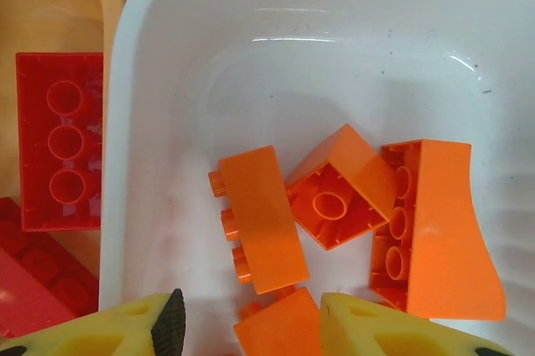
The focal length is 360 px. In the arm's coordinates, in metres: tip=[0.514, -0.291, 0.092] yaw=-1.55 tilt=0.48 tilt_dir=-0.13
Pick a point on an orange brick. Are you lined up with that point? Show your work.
Orange brick: pixel (269, 259)
Where the gripper would land: (241, 280)
Gap right in the image ≈ 0.009 m
Gap up in the image ≈ 0.007 m
Image right, in the arm's axes = (cos(yaw), sin(yaw)) = (cos(-1.55), sin(-1.55)) = (0.021, -1.000)
Image up, in the arm's axes = (-sin(yaw), cos(yaw)) = (1.000, 0.021)
Move = gap right · image right + gap up · image up = 0.009 · (0.021, -1.000) + 0.007 · (1.000, 0.021) = (0.007, -0.009) m
New position = tip + move = (0.514, -0.291) + (0.007, -0.009) = (0.521, -0.300) m
Distance to move = √(0.007² + (-0.009)²) = 0.011 m
Lined up (within 0.02 m)? 0.011 < 0.02, so yes
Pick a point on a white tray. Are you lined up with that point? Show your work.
White tray: pixel (250, 52)
Where the gripper would land: (241, 280)
Gap right in the image ≈ 0.005 m
Gap up in the image ≈ 0.086 m
Image right, in the arm's axes = (cos(yaw), sin(yaw)) = (cos(-1.55), sin(-1.55)) = (0.021, -1.000)
Image up, in the arm's axes = (-sin(yaw), cos(yaw)) = (1.000, 0.021)
Move = gap right · image right + gap up · image up = 0.005 · (0.021, -1.000) + 0.086 · (1.000, 0.021) = (0.086, -0.003) m
New position = tip + move = (0.514, -0.291) + (0.086, -0.003) = (0.600, -0.294) m
Distance to move = √(0.086² + (-0.003)²) = 0.086 m
Lined up (within 0.02 m)? 0.086 ≥ 0.02, so no
